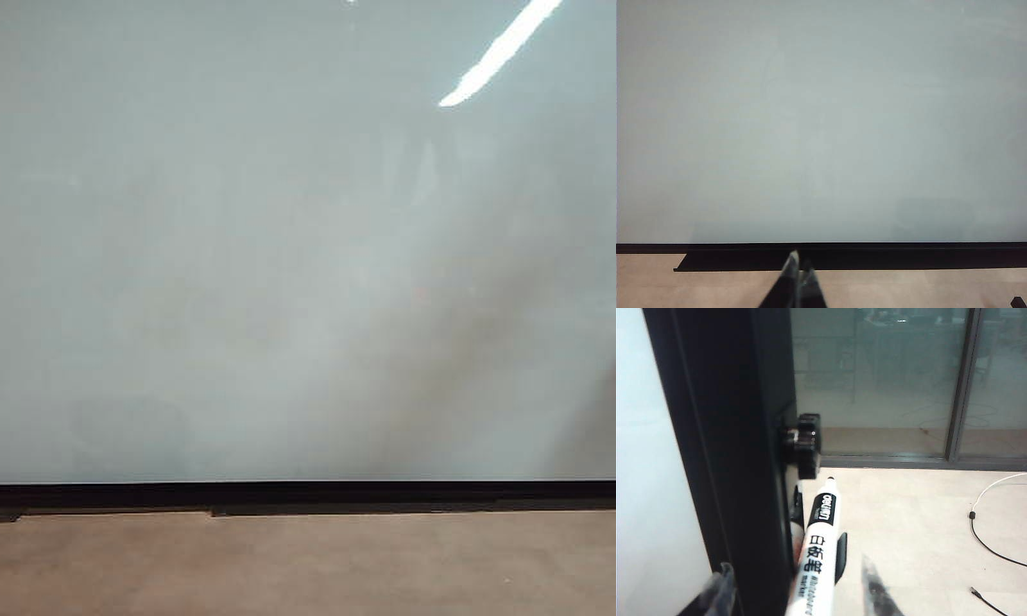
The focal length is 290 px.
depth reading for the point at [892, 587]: 1.1m
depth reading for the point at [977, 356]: 1.6m
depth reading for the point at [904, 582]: 1.1m
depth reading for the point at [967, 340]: 1.5m
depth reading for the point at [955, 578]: 1.1m
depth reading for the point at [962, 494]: 1.6m
